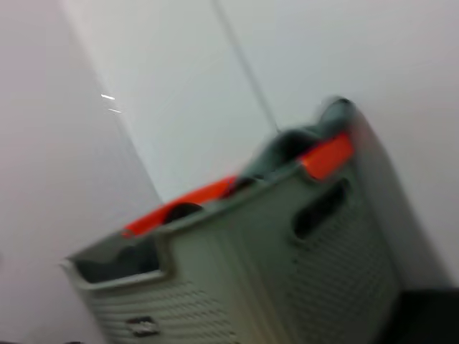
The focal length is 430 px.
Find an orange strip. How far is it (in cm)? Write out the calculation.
Location: (320, 161)
Endpoints: (321, 144), (337, 168)
Size in pixels = √((337 − 321)² + (168 − 144)²) = 29 px
True size ≈ 3.2 cm
Distance from the camera = focal length × true size / size in pixels = 430 × 3.2 / 29 = 47.4 cm
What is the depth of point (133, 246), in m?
0.642
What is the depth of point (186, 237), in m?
0.374
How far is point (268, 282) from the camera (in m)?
0.380
